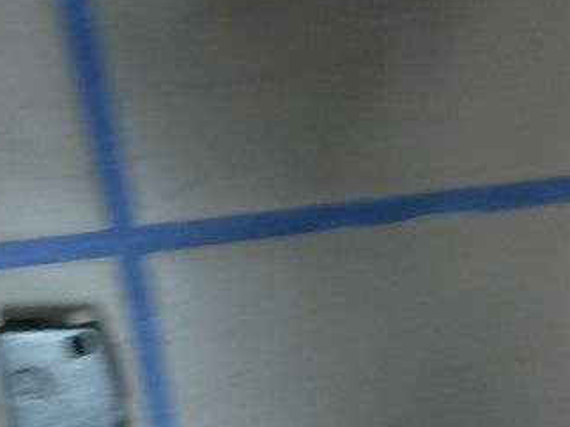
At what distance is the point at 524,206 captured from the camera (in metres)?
0.289

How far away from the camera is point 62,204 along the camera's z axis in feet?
0.854

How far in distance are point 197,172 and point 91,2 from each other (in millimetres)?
61

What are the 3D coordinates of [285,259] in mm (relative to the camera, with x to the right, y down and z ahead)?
(0, 16, 282)

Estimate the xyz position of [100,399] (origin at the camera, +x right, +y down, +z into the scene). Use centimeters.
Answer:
(-6.4, 6.5, 27.9)

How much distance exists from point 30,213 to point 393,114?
4.75 inches

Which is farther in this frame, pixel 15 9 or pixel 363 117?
pixel 363 117

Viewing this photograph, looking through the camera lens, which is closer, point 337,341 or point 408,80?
point 408,80

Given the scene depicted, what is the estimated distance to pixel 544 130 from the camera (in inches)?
10.99

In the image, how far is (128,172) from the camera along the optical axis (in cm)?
26.0

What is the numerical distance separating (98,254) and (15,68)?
0.215ft

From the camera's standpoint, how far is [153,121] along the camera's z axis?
0.255m

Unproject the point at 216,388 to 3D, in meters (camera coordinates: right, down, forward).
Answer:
(-0.025, 0.064, 0.297)

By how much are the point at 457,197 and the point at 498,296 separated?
4.4cm

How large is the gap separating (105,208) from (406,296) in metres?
0.111

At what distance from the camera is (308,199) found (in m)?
0.274

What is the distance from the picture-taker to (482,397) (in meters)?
0.318

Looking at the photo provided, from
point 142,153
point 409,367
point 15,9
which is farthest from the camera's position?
point 409,367

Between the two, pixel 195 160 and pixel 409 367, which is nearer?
pixel 195 160

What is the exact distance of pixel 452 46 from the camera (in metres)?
0.263

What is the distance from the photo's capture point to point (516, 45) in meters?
0.267

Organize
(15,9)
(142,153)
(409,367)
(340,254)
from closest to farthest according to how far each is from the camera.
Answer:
(15,9) → (142,153) → (340,254) → (409,367)

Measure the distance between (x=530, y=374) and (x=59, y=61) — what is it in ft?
0.676
